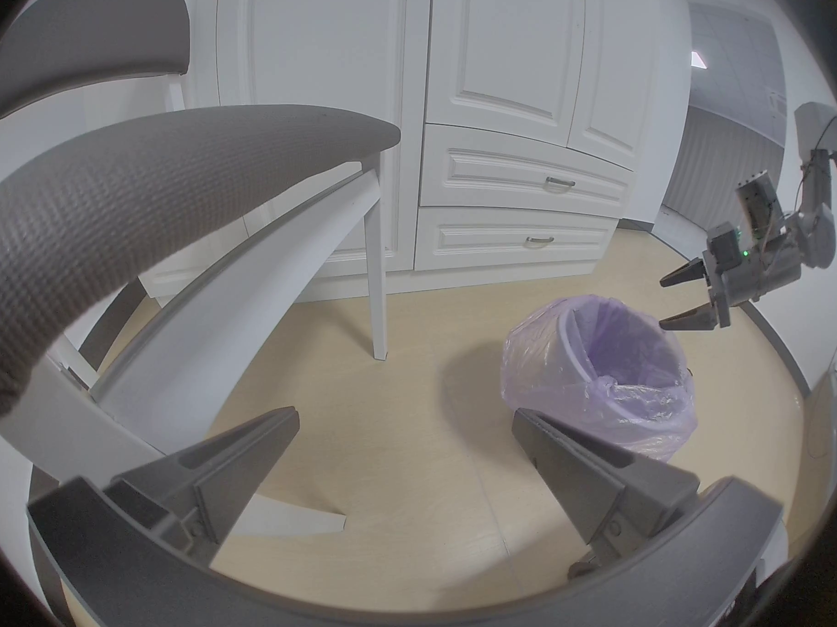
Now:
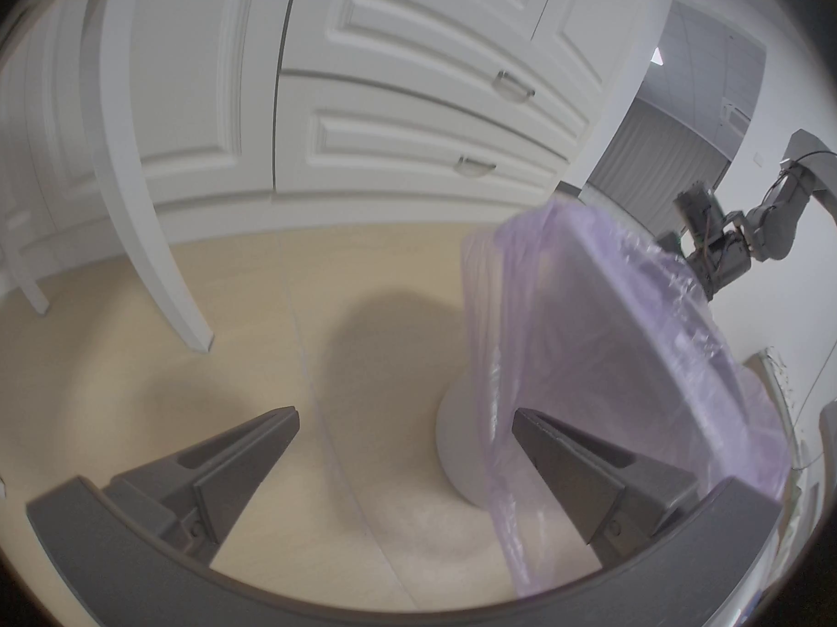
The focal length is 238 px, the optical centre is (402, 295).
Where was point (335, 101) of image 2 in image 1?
[449, 220]
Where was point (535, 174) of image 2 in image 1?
[587, 236]
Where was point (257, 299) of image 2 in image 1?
[409, 333]
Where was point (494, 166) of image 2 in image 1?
[553, 238]
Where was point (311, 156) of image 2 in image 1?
[435, 250]
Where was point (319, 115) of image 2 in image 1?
[440, 228]
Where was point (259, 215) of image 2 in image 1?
[402, 283]
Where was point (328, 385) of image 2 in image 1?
[452, 378]
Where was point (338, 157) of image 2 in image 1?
[450, 249]
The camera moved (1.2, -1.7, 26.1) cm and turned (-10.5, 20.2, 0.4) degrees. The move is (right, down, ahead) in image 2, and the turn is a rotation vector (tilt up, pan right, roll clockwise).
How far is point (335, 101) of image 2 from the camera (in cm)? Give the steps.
Match in image 1: (449, 220)
Lens distortion: too large to triangulate
Estimated depth ≈ 27.0 cm
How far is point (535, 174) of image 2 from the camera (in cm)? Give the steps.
Match in image 1: (587, 236)
Lens distortion: too large to triangulate
Estimated depth ≈ 57.0 cm
